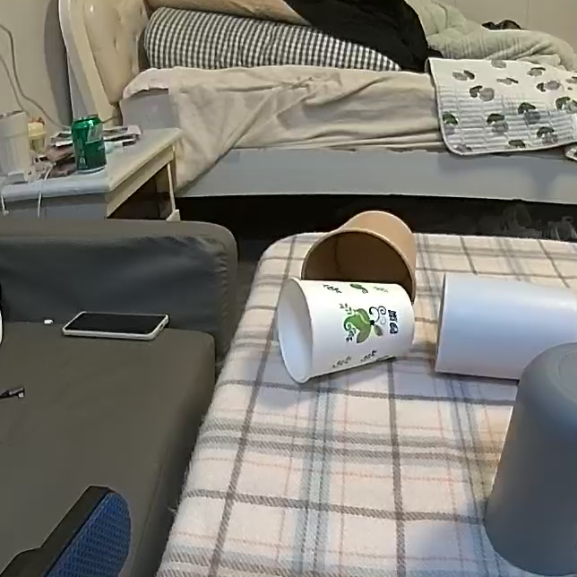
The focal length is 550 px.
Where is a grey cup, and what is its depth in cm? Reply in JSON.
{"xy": [571, 455], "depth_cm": 21.3}
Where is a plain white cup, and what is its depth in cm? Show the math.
Position in the image: (508, 325)
Opposite edges: (507, 381), (519, 279)
Apparent span = sqrt((519 - 507)**2 + (381 - 279)**2) = 103 px
Physical span ~ 7.0 cm
Depth = focal length * physical span / apparent span = 550 * 7.0 / 103 = 37.4 cm
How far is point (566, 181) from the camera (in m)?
1.474
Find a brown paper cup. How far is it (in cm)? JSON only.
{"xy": [360, 256], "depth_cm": 43.0}
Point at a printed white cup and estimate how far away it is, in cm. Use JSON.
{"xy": [347, 328], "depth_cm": 35.9}
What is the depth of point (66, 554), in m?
0.079
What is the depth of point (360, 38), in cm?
147.5
